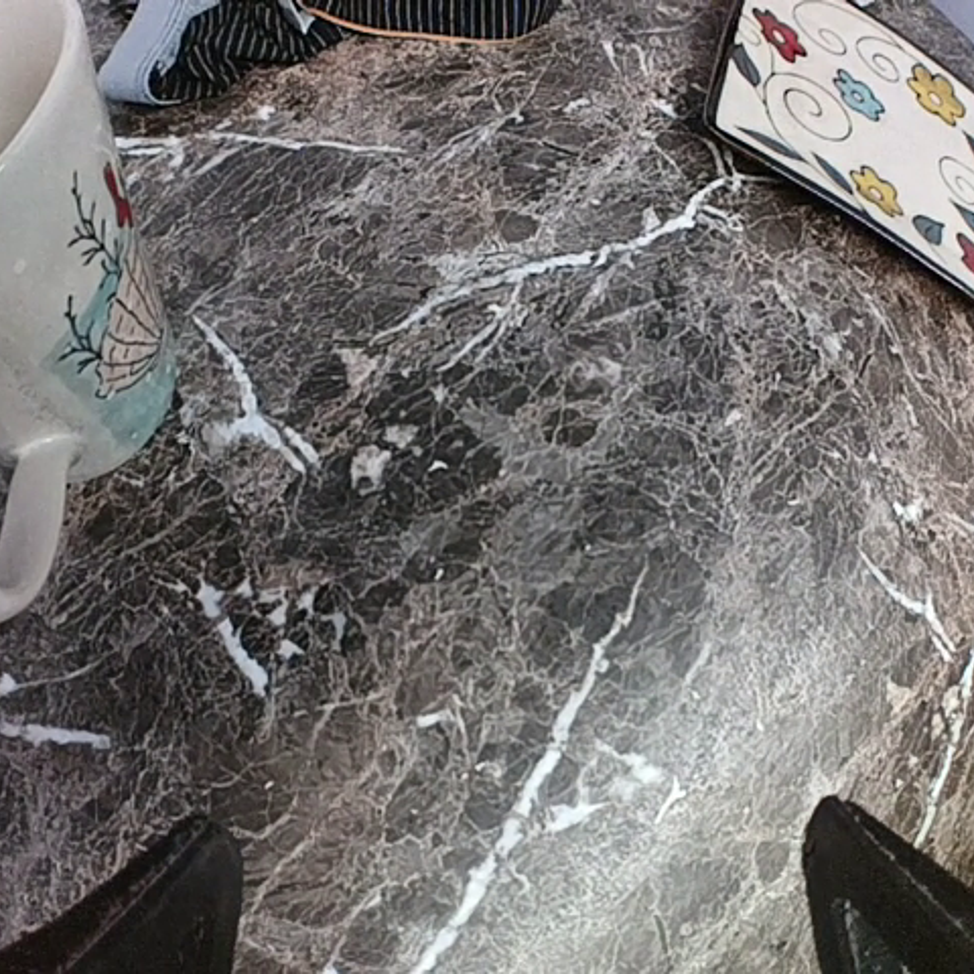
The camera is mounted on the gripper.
**how far left right up down to get on the striped cloth located at (185, 49)
Measure in centimeters. Just the number. Count right and up as positive.**
-13.8, +16.1

**Compared with the jaws, is the mug on the left or the right?**
left

**How big is the sideways gap from the hand to the flowered plate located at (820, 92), and which way (centimeters)? Just the number. Positive means right.**
+16.7

